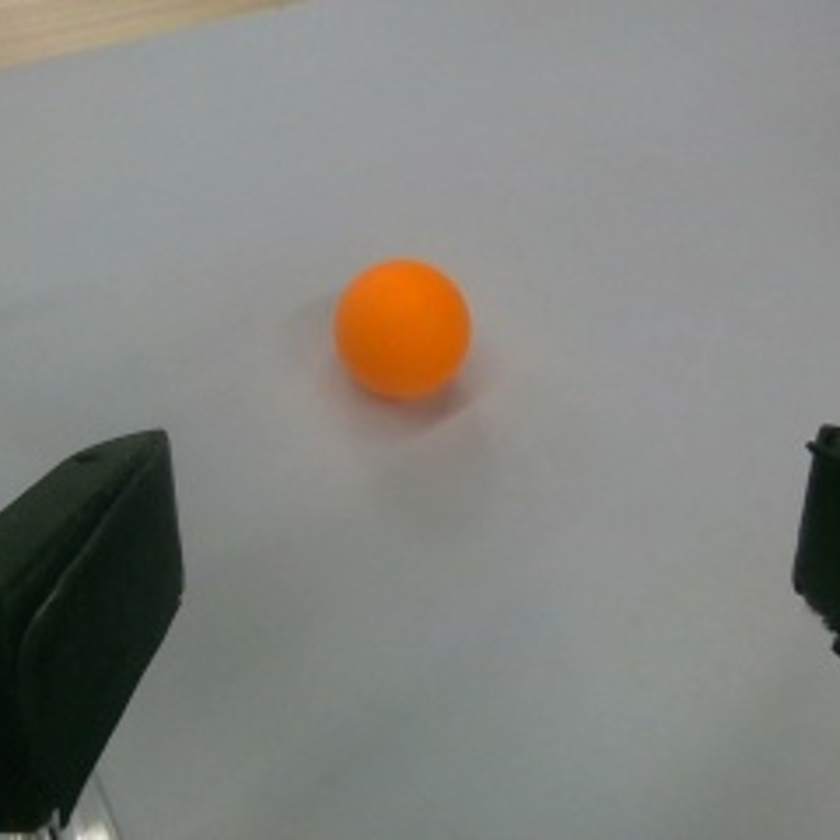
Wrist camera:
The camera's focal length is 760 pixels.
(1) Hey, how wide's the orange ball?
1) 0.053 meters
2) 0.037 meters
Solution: 2
